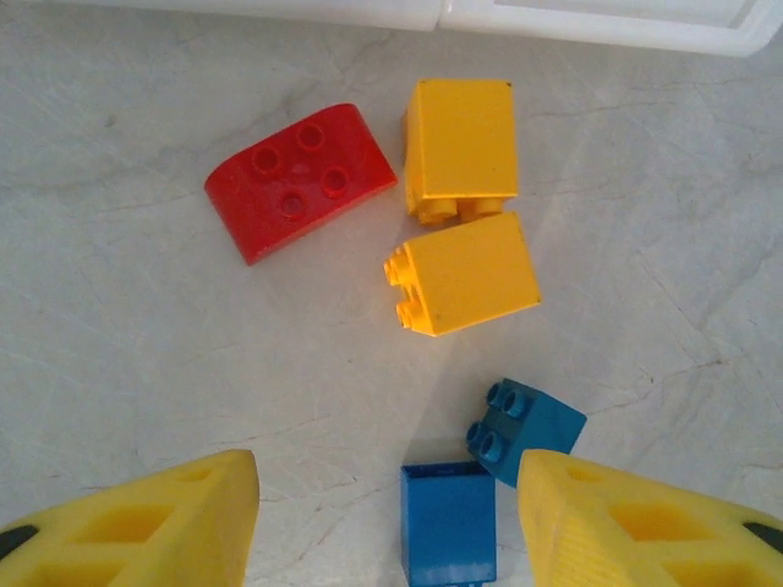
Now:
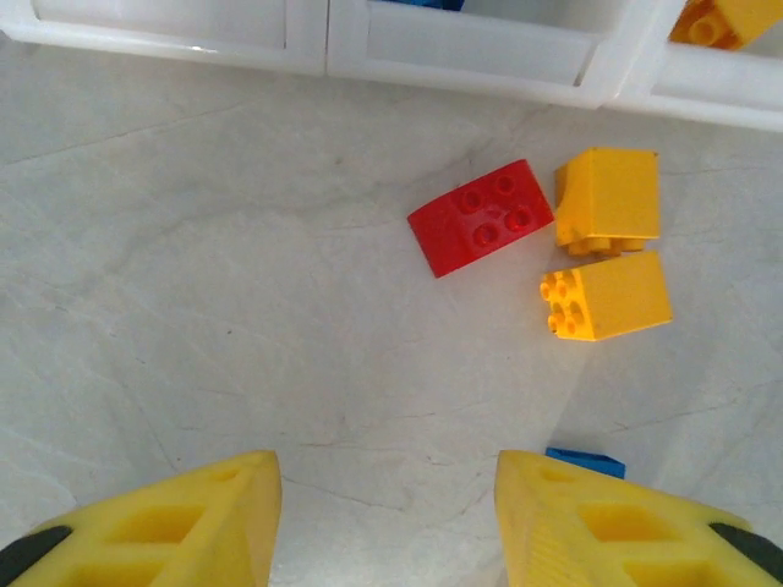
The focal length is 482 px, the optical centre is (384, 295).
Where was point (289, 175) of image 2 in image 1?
[44, 144]
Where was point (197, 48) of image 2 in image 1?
out of view
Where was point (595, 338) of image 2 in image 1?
[435, 332]
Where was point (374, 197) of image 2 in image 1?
[161, 167]
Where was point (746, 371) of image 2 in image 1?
[660, 356]
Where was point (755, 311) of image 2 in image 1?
[669, 281]
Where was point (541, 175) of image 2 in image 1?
[379, 125]
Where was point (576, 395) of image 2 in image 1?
[442, 402]
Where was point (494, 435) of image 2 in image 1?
[337, 459]
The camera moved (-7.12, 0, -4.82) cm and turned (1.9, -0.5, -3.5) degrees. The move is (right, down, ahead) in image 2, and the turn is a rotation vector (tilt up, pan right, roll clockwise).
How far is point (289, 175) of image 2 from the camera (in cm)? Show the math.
Same point in image 1: (44, 144)
Lens distortion: small
Corrected for the turn = (44, 144) rotated by (-1.9, 0.5, 3.5) degrees = (63, 142)
Parallax in x = 63 - 289 = -226 px
Pixels from centre = 63 - 384 = -321 px
Depth = (focal length * move right - pixels from centre * move ahead) / parallax = (482 * (-7.12) - (-321) * (-4.82)) / (-226) = (-3431.84 - 1547.22) / (-226) = -4979.06 / (-226) = 22.0 cm
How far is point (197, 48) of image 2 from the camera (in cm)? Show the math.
Same point in image 1: out of view, so can't triangulate
Estimated depth: about 18.4 cm
